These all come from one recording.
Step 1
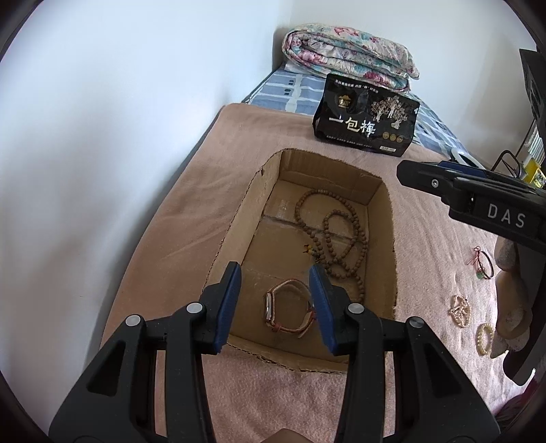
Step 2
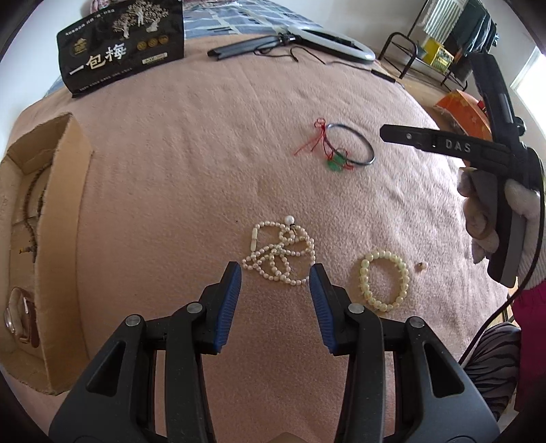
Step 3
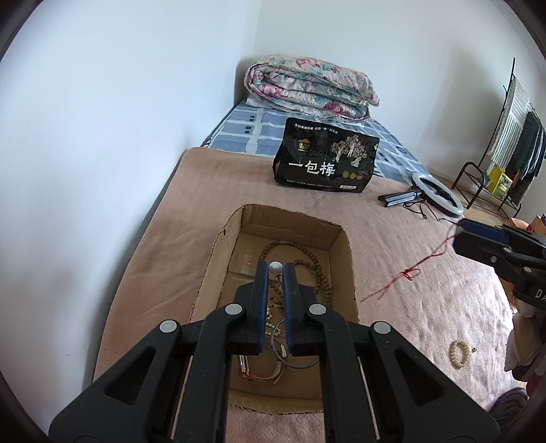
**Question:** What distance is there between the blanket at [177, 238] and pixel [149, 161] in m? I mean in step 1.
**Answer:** 0.128 m

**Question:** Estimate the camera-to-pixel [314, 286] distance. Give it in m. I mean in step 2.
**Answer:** 0.101 m

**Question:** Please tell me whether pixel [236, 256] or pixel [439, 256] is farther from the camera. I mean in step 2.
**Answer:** Pixel [439, 256]

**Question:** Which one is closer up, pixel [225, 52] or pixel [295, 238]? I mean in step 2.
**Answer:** Pixel [295, 238]

